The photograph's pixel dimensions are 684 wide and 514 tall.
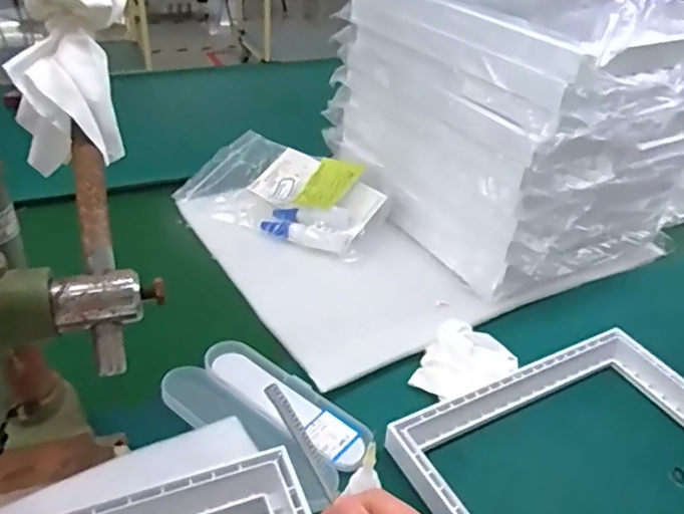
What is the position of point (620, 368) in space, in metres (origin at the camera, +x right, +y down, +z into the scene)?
(0.268, 0.108, 0.581)

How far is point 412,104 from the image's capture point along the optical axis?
2.238 feet

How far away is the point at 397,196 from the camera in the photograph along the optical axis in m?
0.741

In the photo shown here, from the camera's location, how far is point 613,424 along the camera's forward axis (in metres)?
0.544

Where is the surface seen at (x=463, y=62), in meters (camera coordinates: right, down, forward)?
(0.121, -0.192, 0.596)

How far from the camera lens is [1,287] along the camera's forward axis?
0.290 m

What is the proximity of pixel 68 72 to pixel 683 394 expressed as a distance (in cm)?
55.0

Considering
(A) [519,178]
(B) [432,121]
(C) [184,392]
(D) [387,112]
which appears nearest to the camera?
(C) [184,392]

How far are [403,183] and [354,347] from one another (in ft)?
0.680

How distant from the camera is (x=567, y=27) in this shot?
52.5 cm

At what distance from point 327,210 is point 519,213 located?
0.776ft

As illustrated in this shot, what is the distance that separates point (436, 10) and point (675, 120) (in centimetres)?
27.9

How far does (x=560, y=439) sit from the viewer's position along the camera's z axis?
1.792ft

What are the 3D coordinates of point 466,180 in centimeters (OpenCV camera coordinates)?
(13.3, -8.1, 63.9)

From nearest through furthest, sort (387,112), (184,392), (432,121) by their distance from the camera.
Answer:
1. (184,392)
2. (432,121)
3. (387,112)

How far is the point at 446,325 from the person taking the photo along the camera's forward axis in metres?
0.573

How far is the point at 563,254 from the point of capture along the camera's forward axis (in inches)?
25.20

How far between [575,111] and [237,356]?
370mm

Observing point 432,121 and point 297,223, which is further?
point 297,223

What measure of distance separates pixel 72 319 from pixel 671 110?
0.580m

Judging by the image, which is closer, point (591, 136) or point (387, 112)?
point (591, 136)

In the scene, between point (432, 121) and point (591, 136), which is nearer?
point (591, 136)

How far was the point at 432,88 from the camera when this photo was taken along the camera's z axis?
2.099ft
